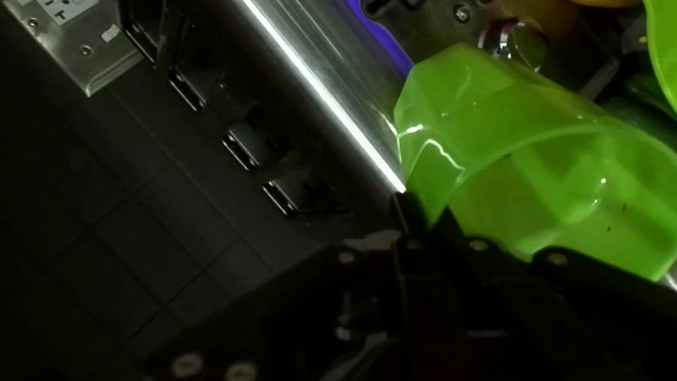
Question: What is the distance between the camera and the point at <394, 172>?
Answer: About 277 mm.

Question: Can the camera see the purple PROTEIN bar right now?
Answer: Nope.

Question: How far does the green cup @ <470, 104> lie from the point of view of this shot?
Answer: About 157 mm.

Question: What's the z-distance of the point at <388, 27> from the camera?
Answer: About 257 mm.

